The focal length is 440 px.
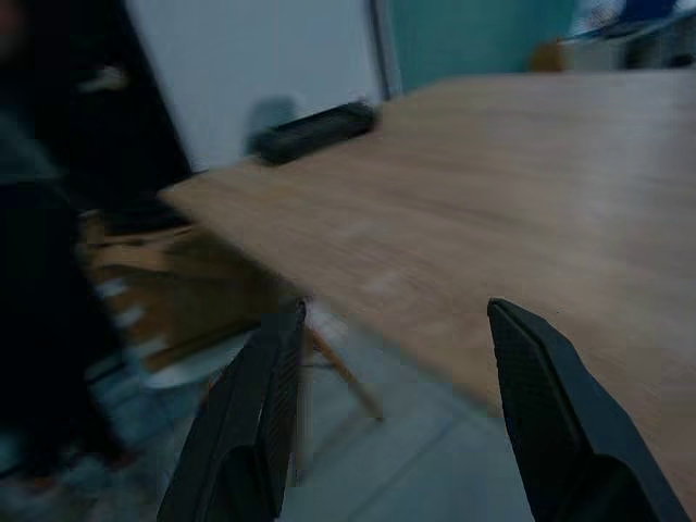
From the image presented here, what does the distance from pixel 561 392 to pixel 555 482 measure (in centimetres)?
1.5

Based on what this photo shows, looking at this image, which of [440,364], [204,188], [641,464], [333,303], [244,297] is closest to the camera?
[641,464]

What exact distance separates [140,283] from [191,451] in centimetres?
83.3

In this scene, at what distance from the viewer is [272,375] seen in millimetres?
79

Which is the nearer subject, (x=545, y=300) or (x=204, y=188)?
(x=545, y=300)

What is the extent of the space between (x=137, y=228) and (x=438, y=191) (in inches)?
25.76

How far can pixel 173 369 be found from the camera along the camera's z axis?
0.88 metres

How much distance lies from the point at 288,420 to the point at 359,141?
674mm

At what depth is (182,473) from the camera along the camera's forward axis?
64mm

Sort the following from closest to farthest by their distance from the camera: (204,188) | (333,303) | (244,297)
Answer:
(333,303), (204,188), (244,297)

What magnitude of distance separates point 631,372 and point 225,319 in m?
0.81

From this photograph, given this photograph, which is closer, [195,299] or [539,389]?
[539,389]

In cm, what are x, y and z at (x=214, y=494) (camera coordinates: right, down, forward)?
(-1.9, 3.4, 6.3)

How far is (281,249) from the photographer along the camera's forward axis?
0.40 meters

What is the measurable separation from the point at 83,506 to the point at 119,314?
641 mm

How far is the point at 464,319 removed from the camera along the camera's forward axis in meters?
0.25

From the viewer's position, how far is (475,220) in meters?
0.36

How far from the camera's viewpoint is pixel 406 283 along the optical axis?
0.982 ft

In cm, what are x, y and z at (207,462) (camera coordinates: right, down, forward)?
(-2.1, 3.0, 6.5)

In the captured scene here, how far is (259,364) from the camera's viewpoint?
0.08 m

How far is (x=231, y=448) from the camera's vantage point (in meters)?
0.07

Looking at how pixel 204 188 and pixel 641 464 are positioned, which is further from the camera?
pixel 204 188

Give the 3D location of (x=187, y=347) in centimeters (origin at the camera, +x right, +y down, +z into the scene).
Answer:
(-32.4, 18.3, 88.5)
